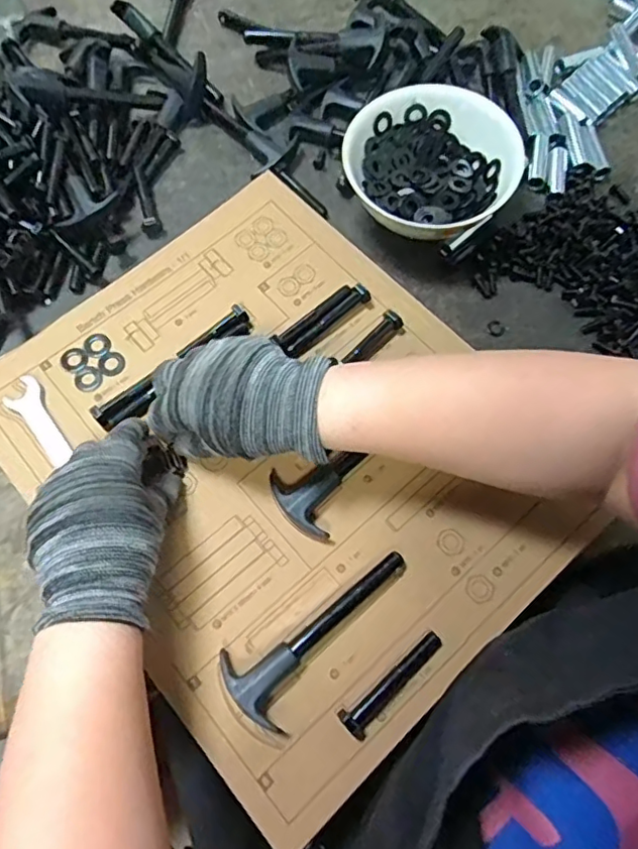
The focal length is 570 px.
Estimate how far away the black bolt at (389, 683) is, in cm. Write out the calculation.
Opposite edges: (347, 731), (440, 638)
Physical size ~ 7.7 cm
Size in the image = sqrt((440 - 347)**2 + (731 - 638)**2) = 132 px
Depth = focal length * physical size / size in the image = 570 * 7.7 / 132 = 33.2 cm
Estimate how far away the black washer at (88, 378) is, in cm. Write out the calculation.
Opposite edges: (73, 380), (103, 380)
Physical size ~ 2.2 cm
Size in the image = 103 - 73 = 30 px
Depth = focal length * physical size / size in the image = 570 * 2.2 / 30 = 41.8 cm
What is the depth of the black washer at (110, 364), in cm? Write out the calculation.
Opposite edges: (98, 364), (125, 364)
Physical size ~ 2.1 cm
Size in the image = 125 - 98 = 27 px
Depth = focal length * physical size / size in the image = 570 * 2.1 / 27 = 44.3 cm
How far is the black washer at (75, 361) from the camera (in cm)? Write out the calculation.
Opposite edges: (61, 366), (85, 352)
Physical size ~ 2.0 cm
Size in the image = sqrt((85 - 61)**2 + (366 - 352)**2) = 28 px
Depth = focal length * physical size / size in the image = 570 * 2.0 / 28 = 40.7 cm
